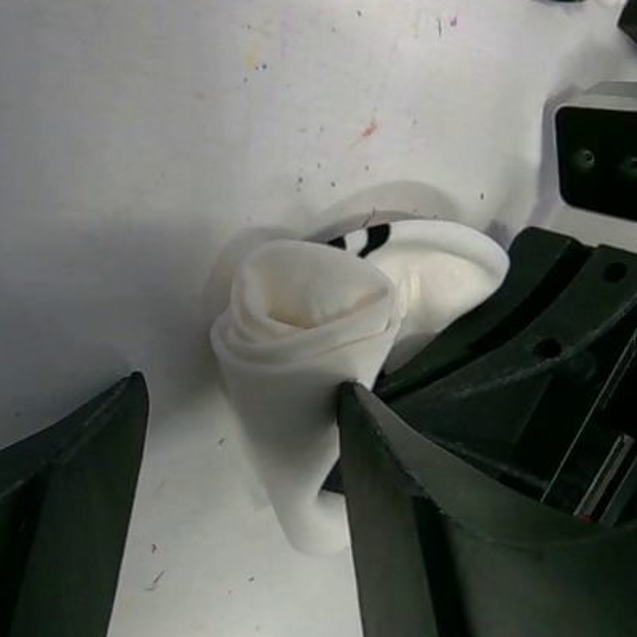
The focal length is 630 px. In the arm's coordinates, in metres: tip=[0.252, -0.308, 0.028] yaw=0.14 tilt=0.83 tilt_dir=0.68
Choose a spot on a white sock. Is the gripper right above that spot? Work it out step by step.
White sock: at (315, 318)
Where the gripper would land: (232, 388)
Gap right in the image ≈ 0.019 m
Gap up in the image ≈ 0.015 m
Image right, in the arm's axes = (cos(yaw), sin(yaw)) = (cos(0.14), sin(0.14)) = (0.990, 0.140)
Image up, in the arm's axes = (-sin(yaw), cos(yaw)) = (-0.140, 0.990)
Move = gap right · image right + gap up · image up = 0.019 · (0.990, 0.140) + 0.015 · (-0.140, 0.990) = (0.017, 0.018) m
Goal = tip + move = (0.252, -0.308) + (0.017, 0.018) = (0.269, -0.290) m
Distance to move = √(0.017² + 0.018²) = 0.025 m
Lined up (within 0.02 m)? 0.025 ≥ 0.02, so no
